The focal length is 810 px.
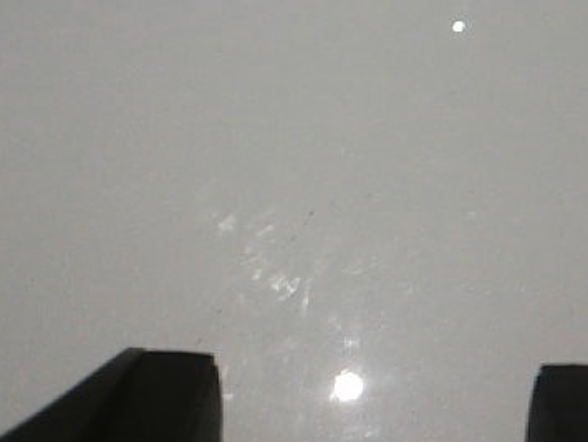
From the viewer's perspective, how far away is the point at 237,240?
0.416m

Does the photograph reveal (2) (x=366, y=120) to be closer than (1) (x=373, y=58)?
Yes

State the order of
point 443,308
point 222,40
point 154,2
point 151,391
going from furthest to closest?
point 154,2 → point 222,40 → point 443,308 → point 151,391

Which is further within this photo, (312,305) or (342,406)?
(312,305)

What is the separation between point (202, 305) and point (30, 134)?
0.179 metres

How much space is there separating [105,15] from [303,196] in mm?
232

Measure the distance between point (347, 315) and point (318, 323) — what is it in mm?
13

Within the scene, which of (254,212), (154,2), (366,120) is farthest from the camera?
(154,2)

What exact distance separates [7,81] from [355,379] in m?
0.319

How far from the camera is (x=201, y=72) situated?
51.3 cm

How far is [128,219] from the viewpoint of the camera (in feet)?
1.440

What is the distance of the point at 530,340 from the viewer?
0.346 metres

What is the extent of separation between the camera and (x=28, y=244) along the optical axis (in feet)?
1.443

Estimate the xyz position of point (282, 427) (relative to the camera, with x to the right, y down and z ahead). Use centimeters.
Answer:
(-0.5, 8.7, 34.2)

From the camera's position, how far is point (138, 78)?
0.519 metres

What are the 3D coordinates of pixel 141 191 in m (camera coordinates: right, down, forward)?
(-0.082, -0.016, 0.451)

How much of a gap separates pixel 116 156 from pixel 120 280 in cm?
9.1

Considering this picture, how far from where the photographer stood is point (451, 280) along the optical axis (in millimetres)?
375

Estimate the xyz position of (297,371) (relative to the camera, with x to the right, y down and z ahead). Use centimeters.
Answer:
(0.2, 6.6, 35.8)

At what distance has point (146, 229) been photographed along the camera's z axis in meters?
0.432

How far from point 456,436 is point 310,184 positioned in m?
0.163

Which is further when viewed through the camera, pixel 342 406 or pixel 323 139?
pixel 323 139

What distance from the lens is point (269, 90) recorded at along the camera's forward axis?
19.32 inches
